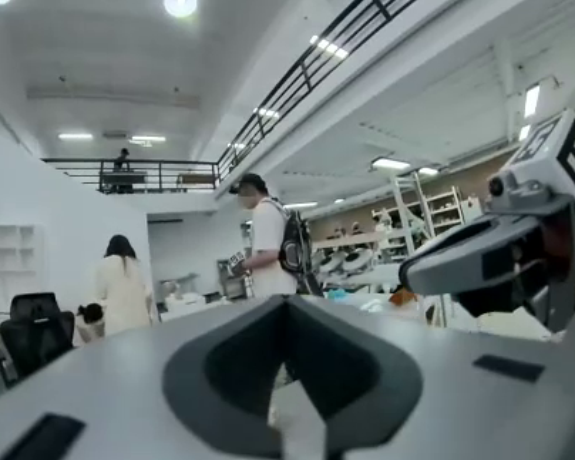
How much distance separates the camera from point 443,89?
191.8 centimetres

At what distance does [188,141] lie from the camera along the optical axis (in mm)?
7231

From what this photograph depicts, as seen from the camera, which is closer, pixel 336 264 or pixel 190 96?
pixel 336 264

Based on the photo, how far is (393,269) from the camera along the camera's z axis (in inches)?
88.75

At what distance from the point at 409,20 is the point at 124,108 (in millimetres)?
7146

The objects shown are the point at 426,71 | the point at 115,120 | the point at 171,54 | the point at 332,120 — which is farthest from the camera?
the point at 115,120

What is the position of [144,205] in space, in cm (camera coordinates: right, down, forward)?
(-309.5, -43.2, 410.8)

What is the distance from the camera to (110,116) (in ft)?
15.606

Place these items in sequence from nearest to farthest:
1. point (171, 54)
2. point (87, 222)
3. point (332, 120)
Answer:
point (332, 120)
point (87, 222)
point (171, 54)

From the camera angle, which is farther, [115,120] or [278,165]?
[115,120]

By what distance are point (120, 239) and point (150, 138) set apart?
6.715m

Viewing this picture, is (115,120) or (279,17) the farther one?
(115,120)

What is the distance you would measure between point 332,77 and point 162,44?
442.6cm

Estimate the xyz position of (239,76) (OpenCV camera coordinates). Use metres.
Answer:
(-1.019, -3.193, 3.688)

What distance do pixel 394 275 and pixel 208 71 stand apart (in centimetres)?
598.9

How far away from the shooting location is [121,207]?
2898 mm

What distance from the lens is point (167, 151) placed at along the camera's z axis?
7.447 meters

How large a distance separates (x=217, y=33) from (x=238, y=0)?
933 millimetres

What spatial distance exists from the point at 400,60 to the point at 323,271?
95.17 inches

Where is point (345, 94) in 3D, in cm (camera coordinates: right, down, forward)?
(58.5, -132.8, 180.9)

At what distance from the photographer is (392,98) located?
165.9 centimetres

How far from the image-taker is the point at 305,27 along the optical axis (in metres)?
3.659

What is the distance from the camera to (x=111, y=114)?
4.720 metres
